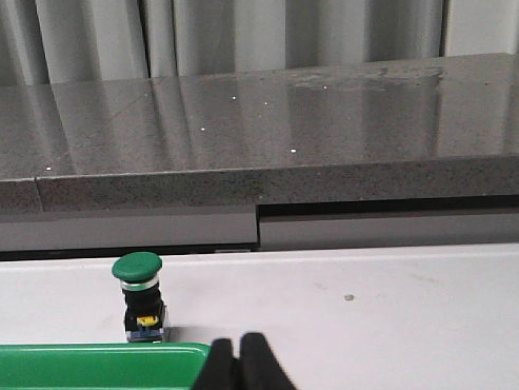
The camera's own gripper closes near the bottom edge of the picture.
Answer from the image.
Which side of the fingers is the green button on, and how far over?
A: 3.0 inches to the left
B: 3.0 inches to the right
A

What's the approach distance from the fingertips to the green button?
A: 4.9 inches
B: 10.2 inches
B

